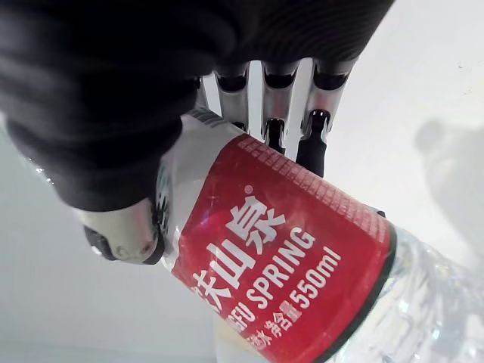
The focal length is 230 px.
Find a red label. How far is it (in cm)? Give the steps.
Position in the image: (284, 255)
Edges: (194, 207), (361, 310)
Span in pixels = √((361 - 194)² + (310 - 207)²) = 196 px
Real span ≈ 5.5 cm
Depth = focal length × real span / span in pixels = 230 × 5.5 / 196 = 6.5 cm
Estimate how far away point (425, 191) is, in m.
0.211
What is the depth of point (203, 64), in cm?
4.8
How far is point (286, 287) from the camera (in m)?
0.065
